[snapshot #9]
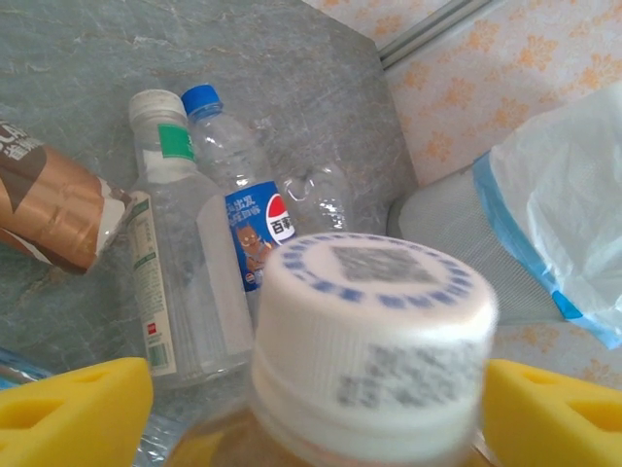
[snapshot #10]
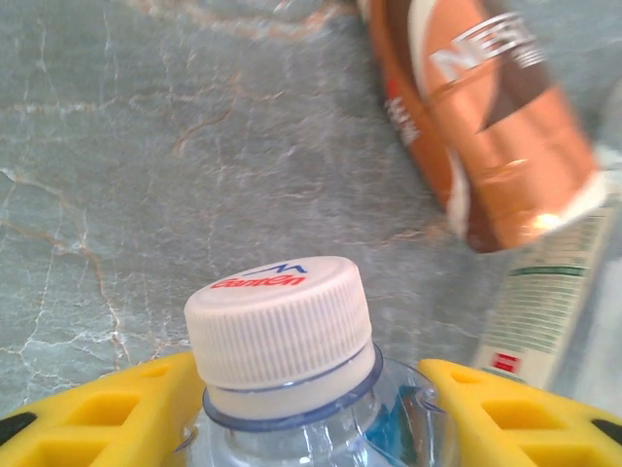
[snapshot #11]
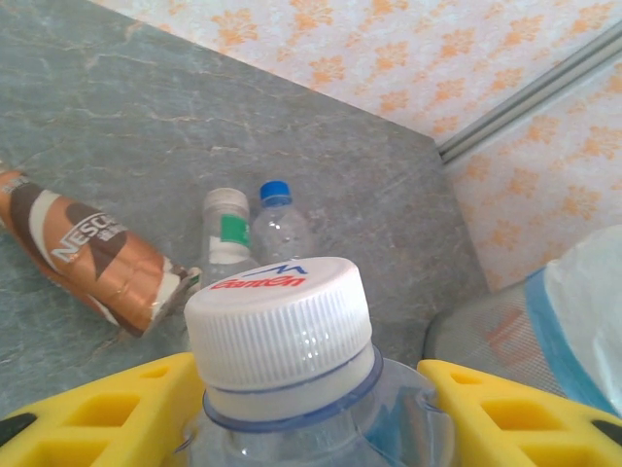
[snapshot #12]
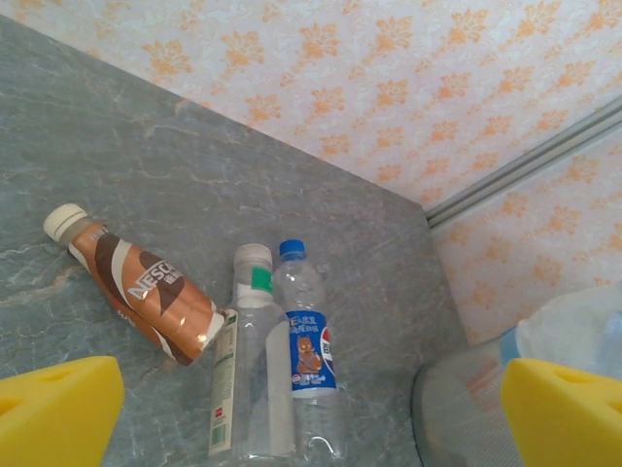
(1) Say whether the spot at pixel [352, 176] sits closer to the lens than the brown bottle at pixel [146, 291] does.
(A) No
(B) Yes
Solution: A
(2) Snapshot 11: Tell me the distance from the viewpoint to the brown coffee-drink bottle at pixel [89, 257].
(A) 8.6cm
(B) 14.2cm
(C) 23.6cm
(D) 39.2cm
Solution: C
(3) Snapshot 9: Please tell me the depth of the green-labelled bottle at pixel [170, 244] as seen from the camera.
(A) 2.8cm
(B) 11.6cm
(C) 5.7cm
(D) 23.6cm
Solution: D
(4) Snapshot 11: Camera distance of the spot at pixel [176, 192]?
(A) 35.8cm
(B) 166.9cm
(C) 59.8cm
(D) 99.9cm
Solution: A
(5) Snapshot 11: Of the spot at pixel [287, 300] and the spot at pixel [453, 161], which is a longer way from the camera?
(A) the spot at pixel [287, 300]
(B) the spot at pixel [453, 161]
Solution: B
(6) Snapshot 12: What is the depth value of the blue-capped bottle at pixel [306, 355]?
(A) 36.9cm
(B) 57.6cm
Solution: A
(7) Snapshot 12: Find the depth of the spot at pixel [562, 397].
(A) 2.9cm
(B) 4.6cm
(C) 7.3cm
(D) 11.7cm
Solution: C
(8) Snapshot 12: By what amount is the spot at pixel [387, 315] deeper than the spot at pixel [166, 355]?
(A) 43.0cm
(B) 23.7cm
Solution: B
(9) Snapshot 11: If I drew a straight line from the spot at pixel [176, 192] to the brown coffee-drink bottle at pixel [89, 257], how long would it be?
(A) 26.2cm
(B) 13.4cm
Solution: B
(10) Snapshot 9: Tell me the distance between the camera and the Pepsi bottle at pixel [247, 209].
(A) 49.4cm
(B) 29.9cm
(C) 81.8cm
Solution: B
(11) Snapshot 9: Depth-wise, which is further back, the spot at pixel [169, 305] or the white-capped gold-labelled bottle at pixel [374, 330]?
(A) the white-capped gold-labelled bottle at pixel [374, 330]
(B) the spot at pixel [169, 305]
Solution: B
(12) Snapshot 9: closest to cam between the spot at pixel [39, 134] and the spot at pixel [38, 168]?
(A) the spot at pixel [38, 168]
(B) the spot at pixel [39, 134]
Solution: A
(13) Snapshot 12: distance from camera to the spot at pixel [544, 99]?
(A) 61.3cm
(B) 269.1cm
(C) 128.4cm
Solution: A
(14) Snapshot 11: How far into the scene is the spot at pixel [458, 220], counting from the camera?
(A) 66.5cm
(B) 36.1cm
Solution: A
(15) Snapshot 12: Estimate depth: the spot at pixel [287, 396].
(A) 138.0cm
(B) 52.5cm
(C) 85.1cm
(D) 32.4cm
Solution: D
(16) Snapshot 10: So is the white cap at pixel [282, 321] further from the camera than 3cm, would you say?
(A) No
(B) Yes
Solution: B
